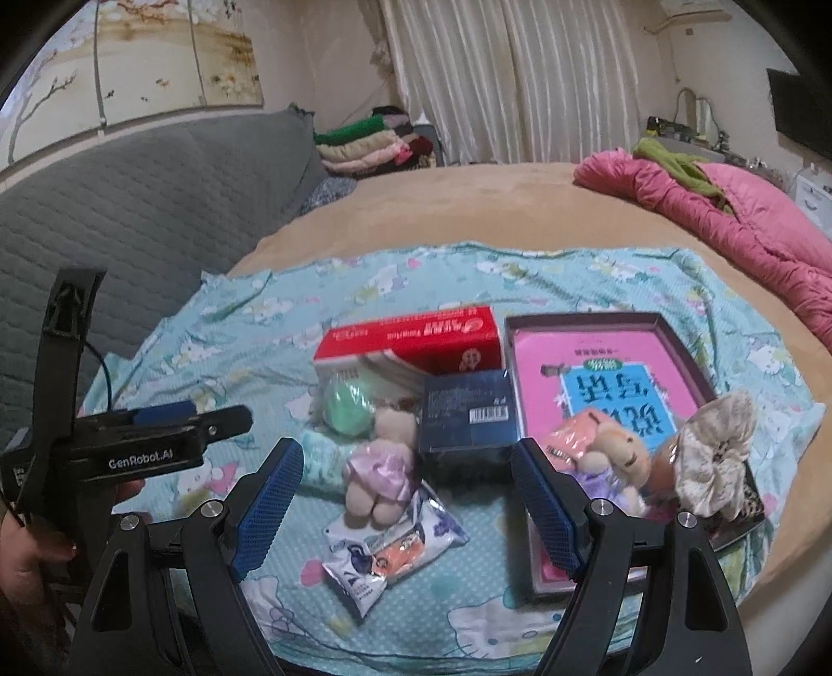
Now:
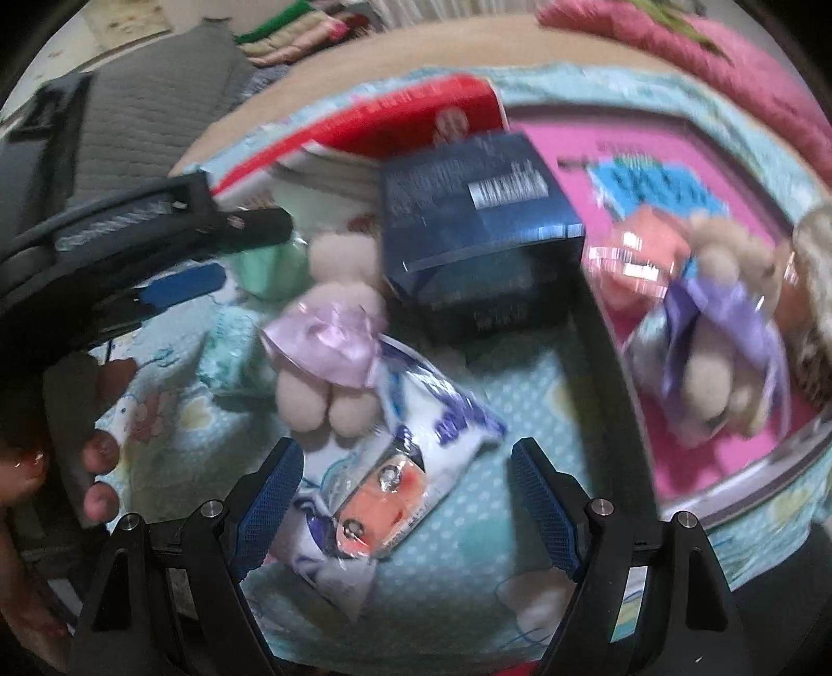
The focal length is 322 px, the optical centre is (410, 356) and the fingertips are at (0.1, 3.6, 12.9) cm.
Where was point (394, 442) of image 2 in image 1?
[413, 528]
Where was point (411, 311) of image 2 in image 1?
[427, 465]
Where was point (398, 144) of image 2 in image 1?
[438, 364]
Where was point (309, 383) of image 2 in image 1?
[367, 491]
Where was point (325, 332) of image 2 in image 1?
[381, 468]
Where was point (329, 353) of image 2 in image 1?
[382, 478]
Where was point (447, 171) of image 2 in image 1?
[461, 395]
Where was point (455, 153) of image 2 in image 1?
[468, 383]
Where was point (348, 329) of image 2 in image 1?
[393, 468]
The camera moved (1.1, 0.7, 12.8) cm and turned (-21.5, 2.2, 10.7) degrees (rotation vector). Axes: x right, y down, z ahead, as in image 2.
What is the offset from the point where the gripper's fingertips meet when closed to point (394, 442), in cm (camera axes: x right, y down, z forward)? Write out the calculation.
In image 1: (413, 528)
Lens distortion: too large to triangulate
Depth by eye ≈ 11.0 cm
Right of the camera = (x - centre x) · depth / focal length = (394 - 410) · 11.0 / 322 = -0.5 cm
Down from the camera = (y - centre y) · depth / focal length = (442 - 356) · 11.0 / 322 = 2.9 cm
Offset = (right, down, depth) - fingertips = (-0.5, 2.9, 11.0) - (0.1, 3.6, 12.9) = (-0.6, -0.7, -1.9) cm
Would closing now pinch that exact spot? maybe
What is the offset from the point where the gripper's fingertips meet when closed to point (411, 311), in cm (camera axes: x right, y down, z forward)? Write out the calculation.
In image 1: (427, 465)
Lens distortion: too large to triangulate
Depth by eye ≈ 13.3 cm
Right of the camera = (x - centre x) · depth / focal length = (411 - 410) · 13.3 / 322 = 0.0 cm
Down from the camera = (y - centre y) · depth / focal length = (311 - 356) · 13.3 / 322 = -1.9 cm
Offset = (right, down, depth) - fingertips = (0.0, -1.9, 13.3) - (0.1, 3.6, 12.9) = (-0.1, -5.5, 0.4) cm
Would closing now pinch that exact spot? no
